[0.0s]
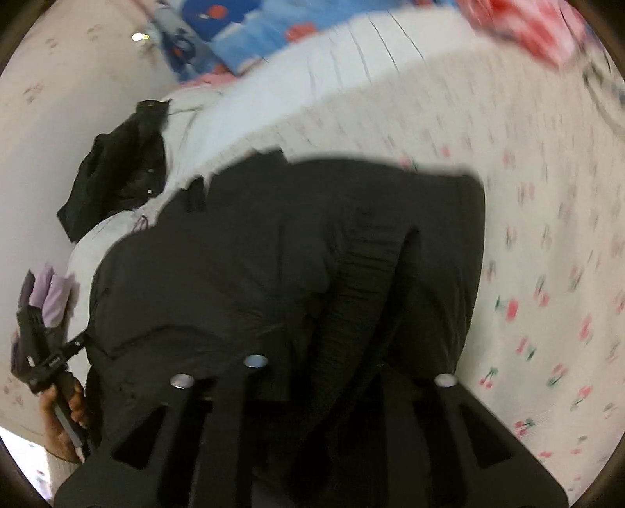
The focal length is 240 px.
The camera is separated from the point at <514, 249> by 107mm.
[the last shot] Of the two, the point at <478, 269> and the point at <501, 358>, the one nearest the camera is the point at <501, 358>.
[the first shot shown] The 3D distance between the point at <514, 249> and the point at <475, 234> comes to 28mm.
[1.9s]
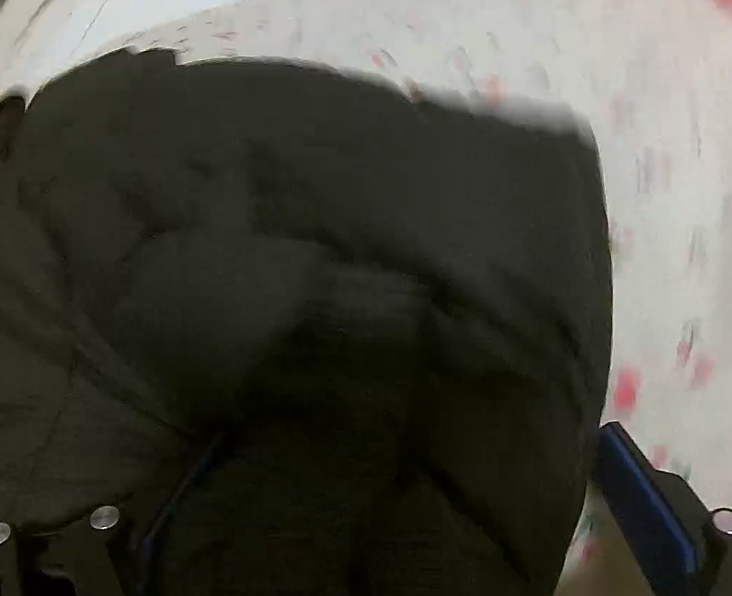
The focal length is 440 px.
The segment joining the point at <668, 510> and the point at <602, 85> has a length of 155mm.
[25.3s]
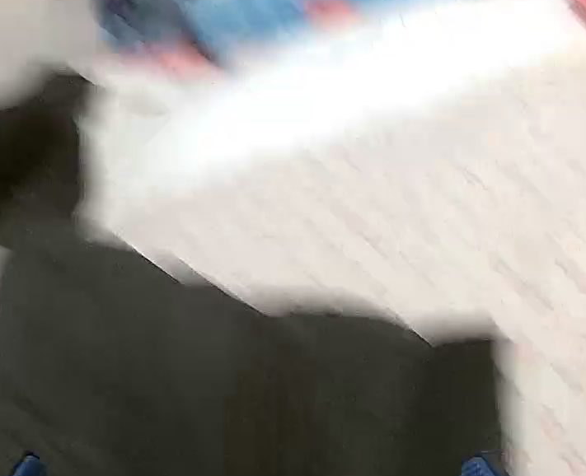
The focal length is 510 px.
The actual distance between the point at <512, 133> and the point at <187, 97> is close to 614mm.
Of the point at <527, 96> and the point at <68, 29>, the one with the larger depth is the point at <68, 29>.
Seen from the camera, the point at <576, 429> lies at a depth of 231mm.
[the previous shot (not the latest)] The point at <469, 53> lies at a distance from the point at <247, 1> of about 204mm.
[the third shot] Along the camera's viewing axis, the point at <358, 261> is 434mm out.
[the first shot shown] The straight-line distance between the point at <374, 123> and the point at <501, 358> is 246mm.
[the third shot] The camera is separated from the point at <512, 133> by 488mm.
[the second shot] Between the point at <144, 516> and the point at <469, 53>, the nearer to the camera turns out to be the point at <144, 516>.
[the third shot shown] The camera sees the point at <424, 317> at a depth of 352mm.
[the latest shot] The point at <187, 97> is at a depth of 912mm.
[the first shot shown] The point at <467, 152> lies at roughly 153mm from the camera.
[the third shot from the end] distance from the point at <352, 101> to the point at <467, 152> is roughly 191mm
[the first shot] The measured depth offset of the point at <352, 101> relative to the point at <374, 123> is 47mm.
